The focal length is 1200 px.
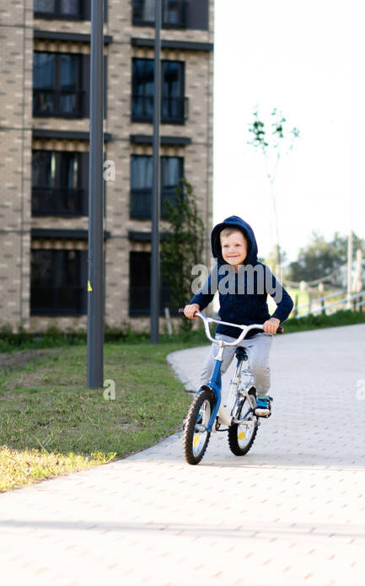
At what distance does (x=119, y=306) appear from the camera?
40.5m

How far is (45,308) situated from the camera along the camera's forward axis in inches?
1560

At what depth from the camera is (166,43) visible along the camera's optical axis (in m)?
41.5

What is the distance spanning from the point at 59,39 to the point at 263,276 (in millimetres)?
32146

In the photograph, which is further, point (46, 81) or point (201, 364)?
point (46, 81)

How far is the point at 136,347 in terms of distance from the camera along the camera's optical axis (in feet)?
81.2

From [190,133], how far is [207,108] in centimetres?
109

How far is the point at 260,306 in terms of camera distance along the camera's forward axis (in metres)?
9.29

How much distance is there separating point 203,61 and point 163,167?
156 inches

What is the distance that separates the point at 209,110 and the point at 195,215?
6.69 m

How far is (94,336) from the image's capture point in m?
14.5

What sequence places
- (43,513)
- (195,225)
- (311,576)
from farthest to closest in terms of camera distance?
1. (195,225)
2. (43,513)
3. (311,576)

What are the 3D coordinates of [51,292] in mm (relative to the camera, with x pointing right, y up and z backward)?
(-4307, 24, -39748)

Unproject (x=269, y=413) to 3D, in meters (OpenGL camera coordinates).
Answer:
(0.68, -0.95, -9.36)

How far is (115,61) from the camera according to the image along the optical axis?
4061 cm

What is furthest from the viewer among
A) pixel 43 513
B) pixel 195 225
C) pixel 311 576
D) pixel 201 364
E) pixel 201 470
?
pixel 195 225

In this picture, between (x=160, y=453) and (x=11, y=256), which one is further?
(x=11, y=256)

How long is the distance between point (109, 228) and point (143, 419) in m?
28.4

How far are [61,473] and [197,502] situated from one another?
160 cm

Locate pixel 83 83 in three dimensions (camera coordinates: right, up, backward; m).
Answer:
(-3.32, 7.04, -40.71)

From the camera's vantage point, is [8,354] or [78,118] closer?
[8,354]

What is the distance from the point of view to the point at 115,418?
12.0m

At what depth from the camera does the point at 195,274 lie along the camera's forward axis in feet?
116
